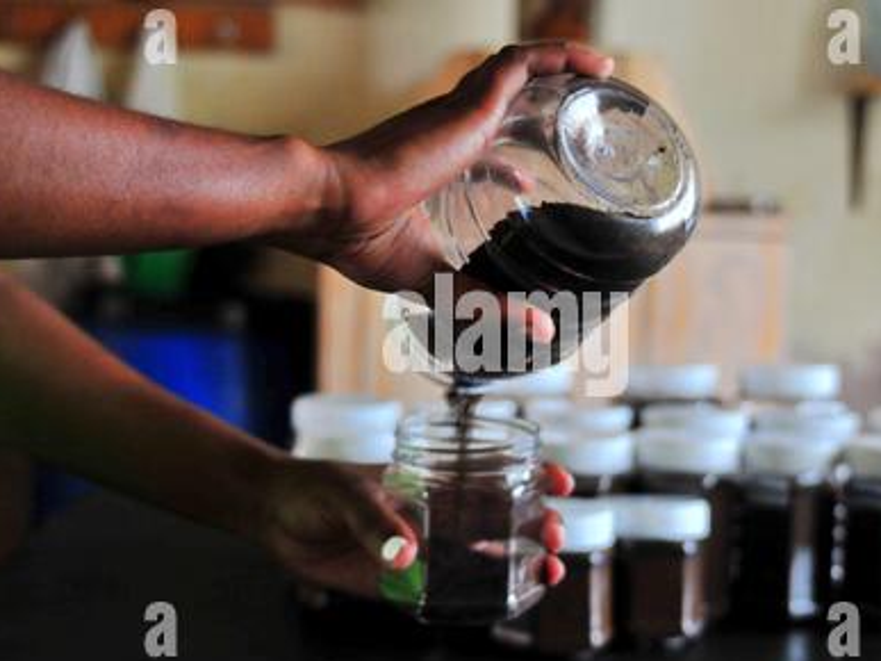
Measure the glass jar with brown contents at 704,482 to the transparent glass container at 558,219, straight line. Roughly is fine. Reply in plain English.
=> Around 32 centimeters, point to point.
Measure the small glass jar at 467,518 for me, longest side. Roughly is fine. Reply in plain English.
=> It's about 10 centimeters long.
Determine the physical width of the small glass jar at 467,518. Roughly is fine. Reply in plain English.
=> That'd be about 7 centimeters.
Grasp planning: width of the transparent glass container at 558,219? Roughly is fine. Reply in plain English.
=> That'd be about 9 centimeters.
